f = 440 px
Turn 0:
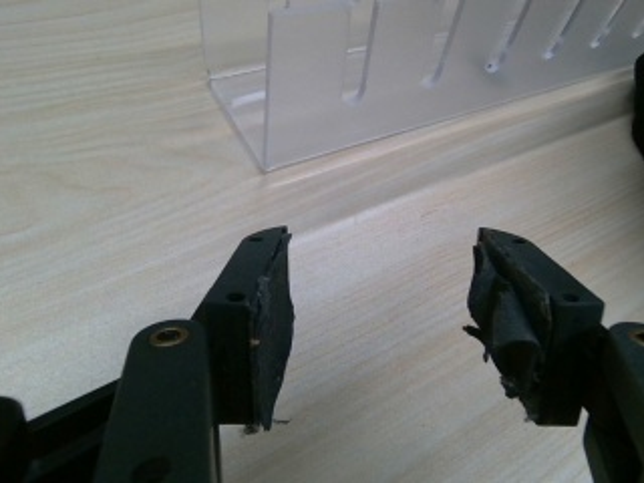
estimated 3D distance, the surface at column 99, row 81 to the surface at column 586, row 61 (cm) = 25.2
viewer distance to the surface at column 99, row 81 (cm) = 20.0
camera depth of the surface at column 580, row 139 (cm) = 22.7
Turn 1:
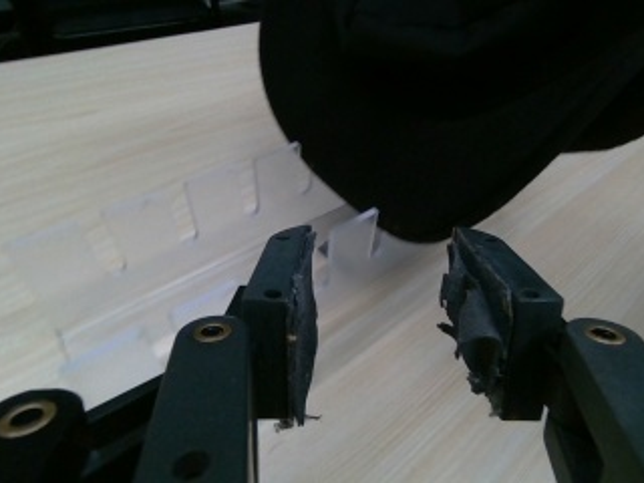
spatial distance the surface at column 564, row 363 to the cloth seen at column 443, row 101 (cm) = 14.5
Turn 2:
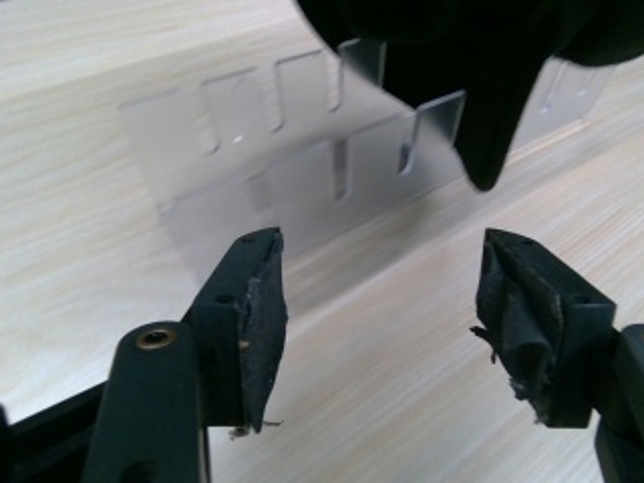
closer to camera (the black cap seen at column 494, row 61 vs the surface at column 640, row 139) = black cap seen at column 494, row 61
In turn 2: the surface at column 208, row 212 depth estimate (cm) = 16.9
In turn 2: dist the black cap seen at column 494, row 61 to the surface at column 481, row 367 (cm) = 13.1
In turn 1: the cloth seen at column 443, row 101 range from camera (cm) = 18.8
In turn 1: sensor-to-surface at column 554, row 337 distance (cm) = 7.3
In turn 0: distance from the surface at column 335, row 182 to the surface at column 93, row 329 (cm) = 10.3
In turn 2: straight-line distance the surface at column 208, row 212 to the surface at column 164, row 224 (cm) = 8.2
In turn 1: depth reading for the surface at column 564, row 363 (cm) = 6.8
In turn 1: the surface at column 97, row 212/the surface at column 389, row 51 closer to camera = surface at column 389, row 51
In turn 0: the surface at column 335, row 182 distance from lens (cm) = 18.5
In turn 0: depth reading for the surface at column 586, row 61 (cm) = 23.6
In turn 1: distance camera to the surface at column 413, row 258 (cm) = 28.4
